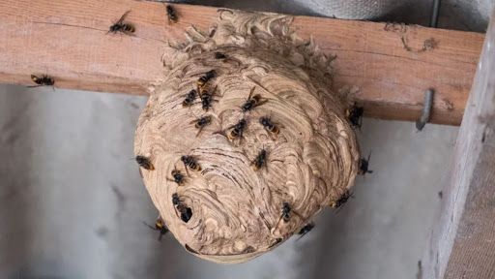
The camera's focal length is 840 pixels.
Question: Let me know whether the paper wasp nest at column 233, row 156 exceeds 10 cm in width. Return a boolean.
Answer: true

